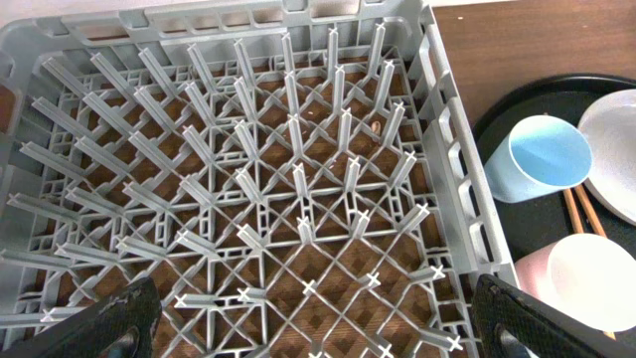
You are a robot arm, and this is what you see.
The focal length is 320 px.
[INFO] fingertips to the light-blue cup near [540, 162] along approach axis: 24.8 centimeters
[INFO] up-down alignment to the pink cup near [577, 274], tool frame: Down 11.6 centimeters
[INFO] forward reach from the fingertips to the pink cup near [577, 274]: 13.4 centimeters
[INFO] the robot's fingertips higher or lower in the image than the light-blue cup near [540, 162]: Lower
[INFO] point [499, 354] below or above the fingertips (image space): Below
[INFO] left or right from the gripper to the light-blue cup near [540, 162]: Right
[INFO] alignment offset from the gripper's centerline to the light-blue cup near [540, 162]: Right 23.9 centimeters and down 6.3 centimeters
